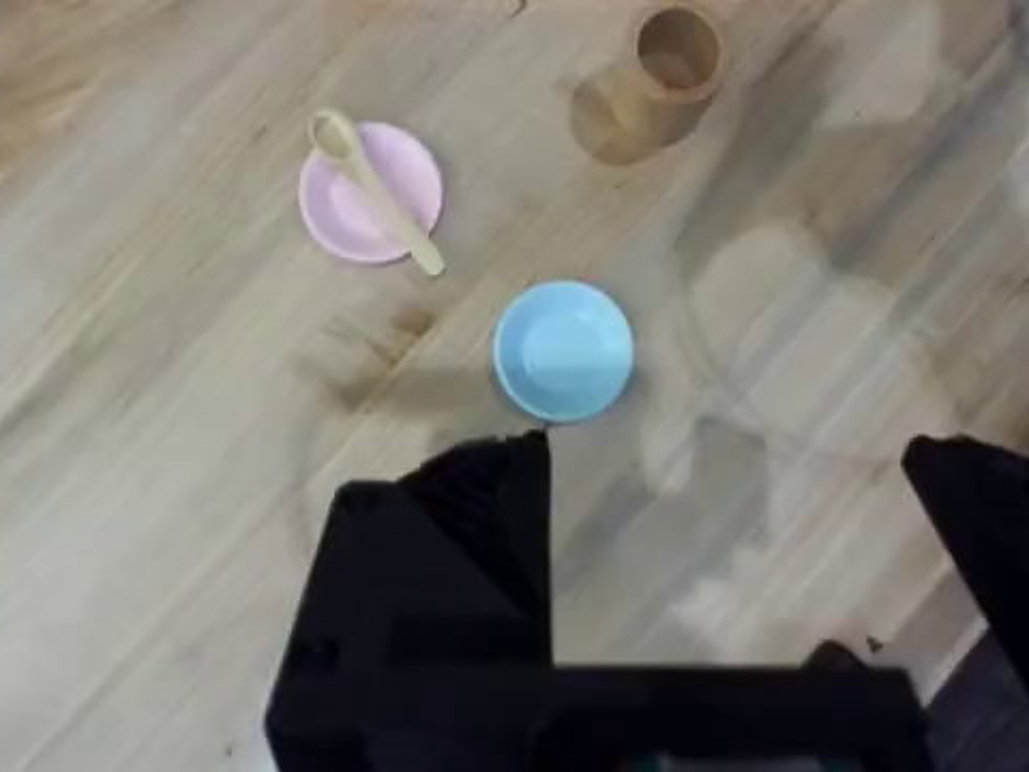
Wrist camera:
Operator: open gripper how much for the blue plate at x=564, y=335, in inches? Roughly is fine. Just the number.
Robot: 3
Operator: Range to the spoon at x=335, y=138, in inches? Roughly is fine. Just the number.
Robot: 17
